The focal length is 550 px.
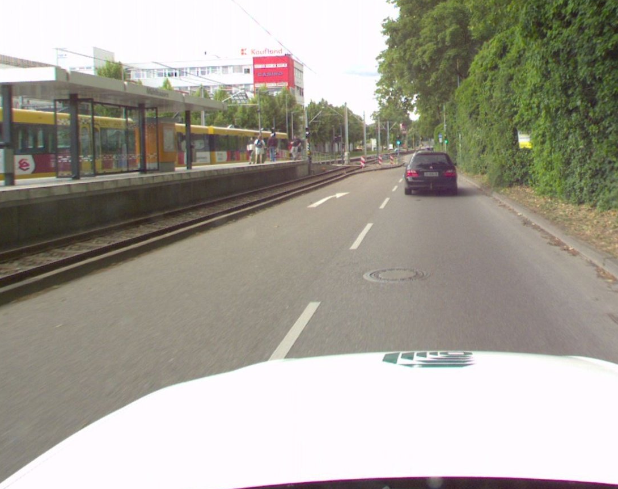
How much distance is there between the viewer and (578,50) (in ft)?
28.5

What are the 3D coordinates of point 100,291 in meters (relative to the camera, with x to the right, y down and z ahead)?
(-2.24, 0.45, 7.02)

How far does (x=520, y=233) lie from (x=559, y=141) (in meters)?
3.12

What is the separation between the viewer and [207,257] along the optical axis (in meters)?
8.70

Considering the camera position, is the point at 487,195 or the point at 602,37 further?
the point at 487,195

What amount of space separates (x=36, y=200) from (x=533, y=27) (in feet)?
34.0

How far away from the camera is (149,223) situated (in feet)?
48.3

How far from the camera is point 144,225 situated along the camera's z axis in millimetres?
14338

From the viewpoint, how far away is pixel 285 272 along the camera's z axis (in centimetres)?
734

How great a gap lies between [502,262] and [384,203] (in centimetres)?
884

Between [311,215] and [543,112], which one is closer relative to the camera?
[543,112]

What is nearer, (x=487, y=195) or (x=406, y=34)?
(x=487, y=195)

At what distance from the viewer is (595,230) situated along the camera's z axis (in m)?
8.11

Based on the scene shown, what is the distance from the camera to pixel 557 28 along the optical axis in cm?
909

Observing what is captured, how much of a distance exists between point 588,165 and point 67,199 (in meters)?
10.9

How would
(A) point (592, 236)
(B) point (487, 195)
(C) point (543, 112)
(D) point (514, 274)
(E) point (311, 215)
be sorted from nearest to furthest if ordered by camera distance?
(D) point (514, 274) → (A) point (592, 236) → (C) point (543, 112) → (E) point (311, 215) → (B) point (487, 195)

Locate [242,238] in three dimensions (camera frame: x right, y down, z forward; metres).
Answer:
(-1.07, -0.15, 10.44)

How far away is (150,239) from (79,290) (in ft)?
15.3

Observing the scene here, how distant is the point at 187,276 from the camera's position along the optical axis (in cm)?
743

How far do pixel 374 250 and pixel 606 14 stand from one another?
5.18m

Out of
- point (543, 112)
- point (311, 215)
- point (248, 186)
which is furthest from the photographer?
point (248, 186)

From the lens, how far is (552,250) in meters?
7.70

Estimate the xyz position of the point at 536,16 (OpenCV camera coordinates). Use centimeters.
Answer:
(447, -437, 964)
